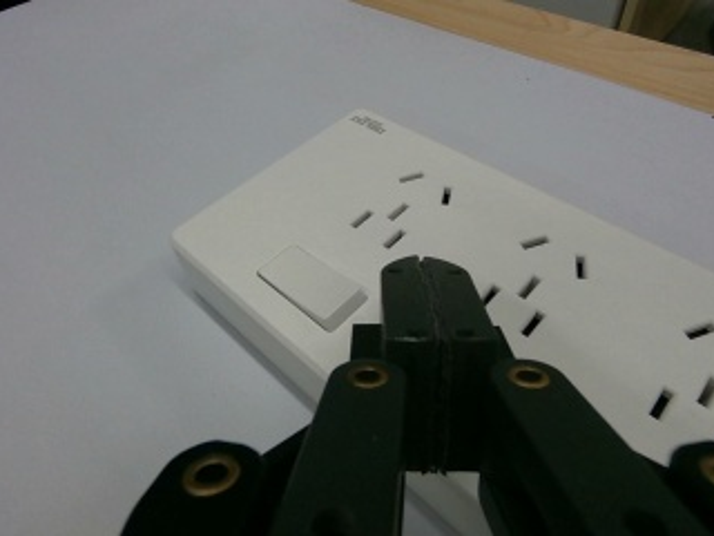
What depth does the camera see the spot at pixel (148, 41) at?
0.294 metres or so.
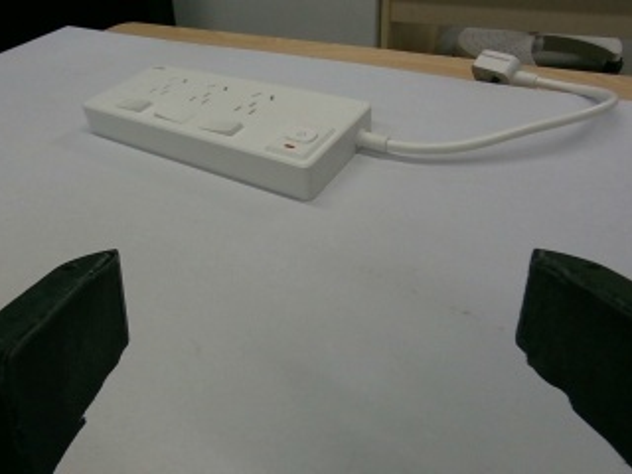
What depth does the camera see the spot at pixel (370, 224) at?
0.239 metres or so.
